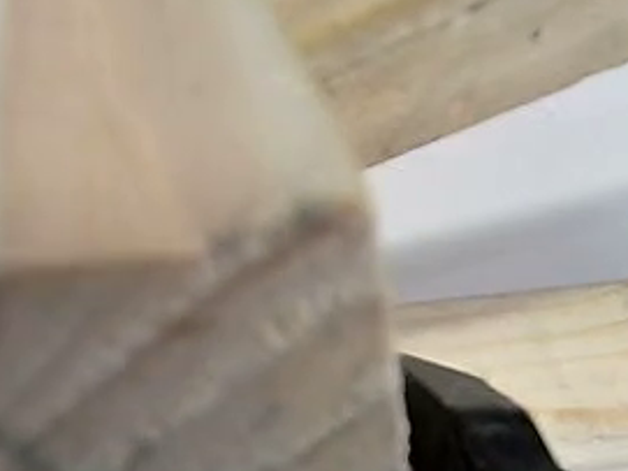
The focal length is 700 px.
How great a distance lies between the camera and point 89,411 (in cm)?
5.3

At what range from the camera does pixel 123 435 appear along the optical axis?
0.055m

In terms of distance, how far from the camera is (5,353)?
48 mm

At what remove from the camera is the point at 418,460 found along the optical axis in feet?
0.242

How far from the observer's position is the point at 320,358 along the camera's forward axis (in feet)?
0.185

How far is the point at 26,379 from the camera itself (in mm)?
50

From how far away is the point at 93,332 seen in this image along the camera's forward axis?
0.163 ft

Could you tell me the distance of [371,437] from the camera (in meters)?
0.064
